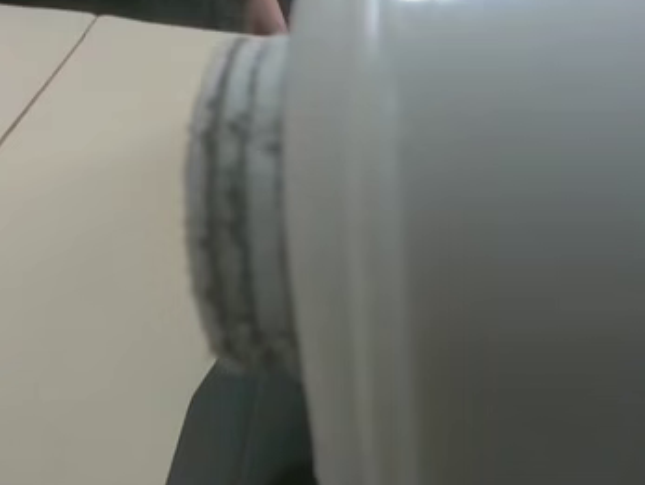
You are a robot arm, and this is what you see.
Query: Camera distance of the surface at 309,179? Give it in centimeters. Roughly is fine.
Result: 5 cm
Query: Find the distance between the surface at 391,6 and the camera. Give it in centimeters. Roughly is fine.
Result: 5 cm
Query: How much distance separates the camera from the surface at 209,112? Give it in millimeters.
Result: 52 mm
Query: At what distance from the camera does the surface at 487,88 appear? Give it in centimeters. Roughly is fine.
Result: 5 cm
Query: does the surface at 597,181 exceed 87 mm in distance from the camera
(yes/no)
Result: no
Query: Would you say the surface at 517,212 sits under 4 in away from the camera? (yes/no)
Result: yes
